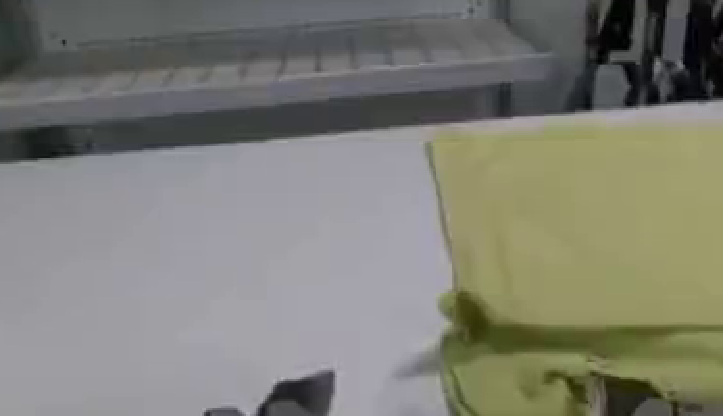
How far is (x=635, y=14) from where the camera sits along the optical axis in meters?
1.111

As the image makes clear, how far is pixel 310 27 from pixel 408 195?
92.6 centimetres

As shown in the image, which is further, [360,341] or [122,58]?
[122,58]

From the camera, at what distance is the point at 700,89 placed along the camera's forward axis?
1006 millimetres

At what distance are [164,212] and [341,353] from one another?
0.195m

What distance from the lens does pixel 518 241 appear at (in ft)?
1.099

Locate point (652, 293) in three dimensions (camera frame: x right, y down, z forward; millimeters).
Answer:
(134, 39, 279)

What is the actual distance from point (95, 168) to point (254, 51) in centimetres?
67.3

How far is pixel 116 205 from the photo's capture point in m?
0.431

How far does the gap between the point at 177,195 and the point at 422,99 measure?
36.90 inches

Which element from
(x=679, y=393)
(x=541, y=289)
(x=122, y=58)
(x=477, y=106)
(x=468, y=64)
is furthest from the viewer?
(x=477, y=106)

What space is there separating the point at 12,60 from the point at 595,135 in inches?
43.77

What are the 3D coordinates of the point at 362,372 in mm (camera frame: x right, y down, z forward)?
(1, 66, 255)

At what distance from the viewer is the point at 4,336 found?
0.304 m

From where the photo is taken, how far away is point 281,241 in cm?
36.4

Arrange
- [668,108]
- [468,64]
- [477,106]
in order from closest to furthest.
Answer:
1. [668,108]
2. [468,64]
3. [477,106]

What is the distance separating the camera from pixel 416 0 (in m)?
1.278

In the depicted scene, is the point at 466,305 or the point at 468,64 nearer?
the point at 466,305

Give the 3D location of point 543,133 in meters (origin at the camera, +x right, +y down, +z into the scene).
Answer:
(0.141, -0.057, 0.482)

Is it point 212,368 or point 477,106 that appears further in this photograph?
point 477,106

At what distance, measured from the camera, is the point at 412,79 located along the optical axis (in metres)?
0.953

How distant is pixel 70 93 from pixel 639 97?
914 mm

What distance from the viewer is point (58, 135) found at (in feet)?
4.286
